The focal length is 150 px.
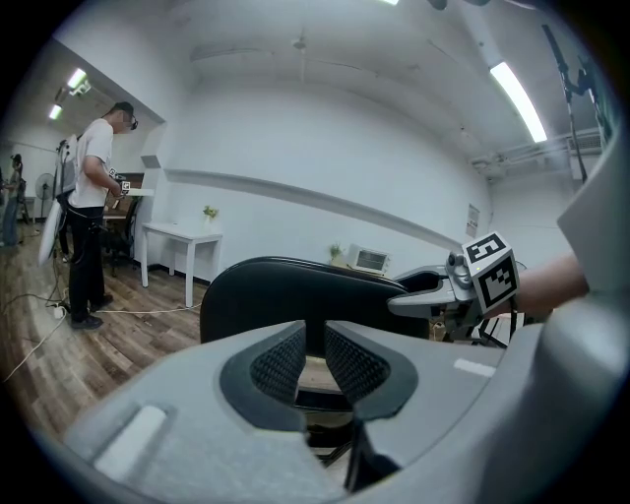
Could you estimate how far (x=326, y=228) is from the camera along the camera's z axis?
73.44 inches

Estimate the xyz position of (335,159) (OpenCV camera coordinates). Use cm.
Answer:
(25.8, -109.4, 164.9)

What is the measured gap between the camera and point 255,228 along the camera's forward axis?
1.79 metres

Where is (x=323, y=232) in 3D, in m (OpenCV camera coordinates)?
(0.118, -0.208, 1.868)

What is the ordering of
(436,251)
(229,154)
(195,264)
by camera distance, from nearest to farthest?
(229,154)
(195,264)
(436,251)

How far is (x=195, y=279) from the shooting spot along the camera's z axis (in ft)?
5.82

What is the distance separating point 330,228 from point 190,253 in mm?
1588

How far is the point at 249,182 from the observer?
171.2cm

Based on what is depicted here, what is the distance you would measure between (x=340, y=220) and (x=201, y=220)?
1.86 meters

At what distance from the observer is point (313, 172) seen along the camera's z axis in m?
1.65

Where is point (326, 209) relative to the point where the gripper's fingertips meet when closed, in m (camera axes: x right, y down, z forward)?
(0.147, -0.560, 1.725)

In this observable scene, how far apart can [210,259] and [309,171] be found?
67.31 inches

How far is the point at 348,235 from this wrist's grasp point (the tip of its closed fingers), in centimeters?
185.4

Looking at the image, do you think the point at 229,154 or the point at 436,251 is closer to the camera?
the point at 229,154

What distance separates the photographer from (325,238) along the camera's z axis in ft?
6.17

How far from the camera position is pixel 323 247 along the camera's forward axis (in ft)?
6.20

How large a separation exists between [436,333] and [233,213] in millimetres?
3260

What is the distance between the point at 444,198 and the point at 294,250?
7.944ft

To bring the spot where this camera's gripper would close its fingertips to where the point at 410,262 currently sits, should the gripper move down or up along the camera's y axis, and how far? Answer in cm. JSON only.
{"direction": "down", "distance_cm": 14.7}

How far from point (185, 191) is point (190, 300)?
4.934 ft

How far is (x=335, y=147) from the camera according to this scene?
1.62 meters

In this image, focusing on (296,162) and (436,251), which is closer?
(296,162)

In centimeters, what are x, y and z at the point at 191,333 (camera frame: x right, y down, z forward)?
(-105.8, 72.8, 96.3)

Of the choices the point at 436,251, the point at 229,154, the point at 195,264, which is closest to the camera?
the point at 229,154

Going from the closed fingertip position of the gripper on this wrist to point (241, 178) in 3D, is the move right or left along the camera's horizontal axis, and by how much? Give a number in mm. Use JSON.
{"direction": "left", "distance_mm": 906}

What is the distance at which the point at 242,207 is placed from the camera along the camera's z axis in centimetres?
174.5
